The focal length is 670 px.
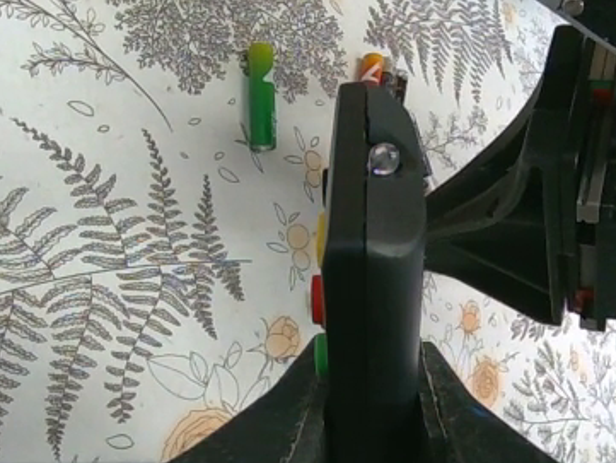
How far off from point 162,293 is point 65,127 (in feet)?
0.20

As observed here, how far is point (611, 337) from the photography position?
50.3 centimetres

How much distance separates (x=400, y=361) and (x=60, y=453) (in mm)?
152

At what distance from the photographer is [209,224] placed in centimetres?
25.7

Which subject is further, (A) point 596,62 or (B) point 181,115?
(B) point 181,115

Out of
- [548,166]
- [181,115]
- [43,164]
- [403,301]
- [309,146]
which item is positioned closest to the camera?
[403,301]

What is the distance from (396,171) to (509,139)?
0.18 m

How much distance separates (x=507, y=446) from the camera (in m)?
0.08

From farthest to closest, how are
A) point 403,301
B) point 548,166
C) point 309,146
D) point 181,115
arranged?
point 309,146 → point 181,115 → point 548,166 → point 403,301

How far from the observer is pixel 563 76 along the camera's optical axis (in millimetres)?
216

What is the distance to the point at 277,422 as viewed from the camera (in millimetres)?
93

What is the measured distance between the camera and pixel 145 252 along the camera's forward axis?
23.6 centimetres

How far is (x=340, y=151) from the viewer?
0.313ft

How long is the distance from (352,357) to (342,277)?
0.01 meters

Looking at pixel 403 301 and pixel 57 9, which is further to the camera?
pixel 57 9

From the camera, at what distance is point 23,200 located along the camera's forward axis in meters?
0.21

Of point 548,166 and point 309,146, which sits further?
point 309,146

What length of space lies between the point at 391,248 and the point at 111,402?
165mm

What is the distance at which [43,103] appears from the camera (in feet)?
0.72

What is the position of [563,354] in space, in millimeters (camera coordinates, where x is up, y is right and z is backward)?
(-84, 176, -441)

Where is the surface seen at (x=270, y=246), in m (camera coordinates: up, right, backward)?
(-0.006, -0.015, -0.275)

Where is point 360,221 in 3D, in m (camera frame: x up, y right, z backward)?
(0.001, 0.007, -0.083)

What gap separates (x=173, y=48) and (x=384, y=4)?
14.3 centimetres
